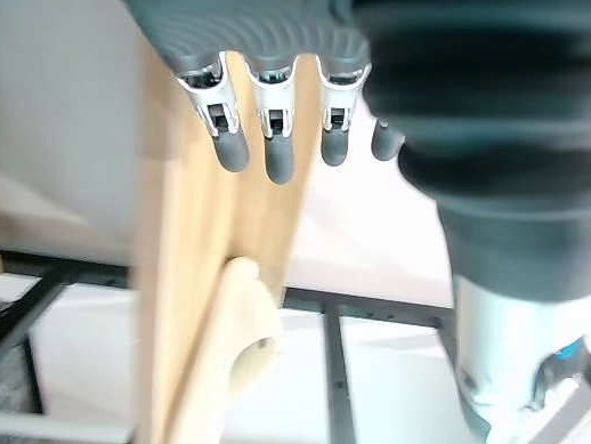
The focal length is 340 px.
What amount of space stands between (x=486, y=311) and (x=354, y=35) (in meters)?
0.061

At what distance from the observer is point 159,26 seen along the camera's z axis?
0.223ft

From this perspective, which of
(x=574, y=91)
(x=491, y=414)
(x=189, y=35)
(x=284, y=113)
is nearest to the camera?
(x=574, y=91)

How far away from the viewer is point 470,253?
0.213 feet

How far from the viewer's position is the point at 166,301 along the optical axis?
0.171 m

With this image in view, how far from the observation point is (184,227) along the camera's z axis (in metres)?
0.176

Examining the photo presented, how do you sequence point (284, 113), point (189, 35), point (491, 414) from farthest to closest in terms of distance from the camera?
point (284, 113) → point (491, 414) → point (189, 35)

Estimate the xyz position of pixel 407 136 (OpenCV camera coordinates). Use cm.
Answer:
(2.0, -1.5, 5.9)

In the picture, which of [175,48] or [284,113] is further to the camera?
[284,113]

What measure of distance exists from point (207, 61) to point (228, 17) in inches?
0.89

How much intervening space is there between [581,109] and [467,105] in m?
0.015

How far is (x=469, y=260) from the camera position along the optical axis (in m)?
0.066

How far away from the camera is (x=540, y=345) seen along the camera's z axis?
6.8 cm

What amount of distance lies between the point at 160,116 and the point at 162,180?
0.026m

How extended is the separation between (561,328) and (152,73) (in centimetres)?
13.5

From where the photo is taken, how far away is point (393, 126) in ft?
0.200

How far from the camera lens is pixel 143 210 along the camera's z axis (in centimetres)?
14.8

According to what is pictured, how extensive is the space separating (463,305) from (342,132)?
107mm

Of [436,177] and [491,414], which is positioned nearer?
[436,177]

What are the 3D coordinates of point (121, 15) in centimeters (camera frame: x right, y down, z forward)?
(-14.0, -16.7, 27.9)

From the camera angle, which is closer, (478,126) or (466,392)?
(478,126)

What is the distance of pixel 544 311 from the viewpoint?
63 mm

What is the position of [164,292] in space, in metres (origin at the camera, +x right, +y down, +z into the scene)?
(-0.063, 0.034, 0.167)
